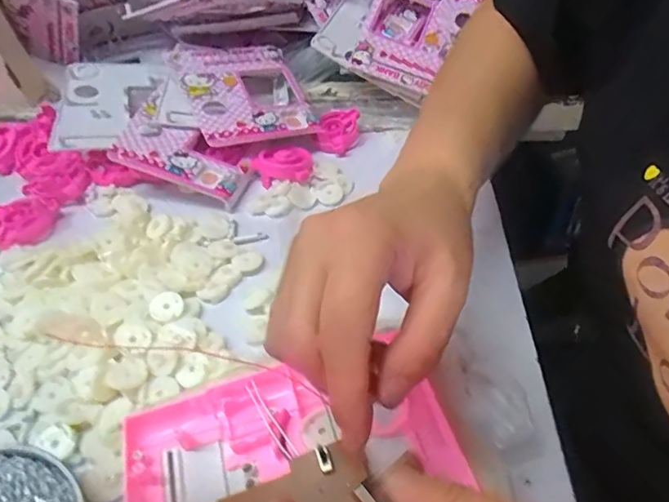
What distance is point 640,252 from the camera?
206mm

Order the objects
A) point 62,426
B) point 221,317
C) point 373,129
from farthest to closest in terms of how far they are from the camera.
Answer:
point 373,129 > point 221,317 > point 62,426

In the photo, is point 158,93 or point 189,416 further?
point 158,93

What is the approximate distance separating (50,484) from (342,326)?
8.40 inches

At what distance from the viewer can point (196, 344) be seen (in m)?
0.36

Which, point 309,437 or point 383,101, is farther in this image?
point 383,101

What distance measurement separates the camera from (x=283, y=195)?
0.46 meters

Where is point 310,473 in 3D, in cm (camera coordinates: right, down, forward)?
(-1.1, 11.2, 25.7)

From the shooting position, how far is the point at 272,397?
298mm

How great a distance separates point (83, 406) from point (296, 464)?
0.16m

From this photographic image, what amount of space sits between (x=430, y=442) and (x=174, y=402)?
0.14 m

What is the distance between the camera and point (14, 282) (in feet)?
1.37

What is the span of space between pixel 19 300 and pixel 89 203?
0.11m

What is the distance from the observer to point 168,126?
1.587 ft

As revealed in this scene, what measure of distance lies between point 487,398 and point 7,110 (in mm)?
563

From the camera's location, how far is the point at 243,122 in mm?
480

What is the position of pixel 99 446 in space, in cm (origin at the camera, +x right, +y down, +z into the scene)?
(-13.8, 11.7, 32.0)

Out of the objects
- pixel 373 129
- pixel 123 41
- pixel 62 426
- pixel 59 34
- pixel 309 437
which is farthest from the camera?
pixel 123 41

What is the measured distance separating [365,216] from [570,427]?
22.9cm

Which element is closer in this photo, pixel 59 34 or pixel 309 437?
pixel 309 437

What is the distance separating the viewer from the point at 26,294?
408 millimetres

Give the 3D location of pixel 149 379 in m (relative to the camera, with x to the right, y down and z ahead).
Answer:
(-0.118, 0.083, 0.345)

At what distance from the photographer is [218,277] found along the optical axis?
0.40 metres
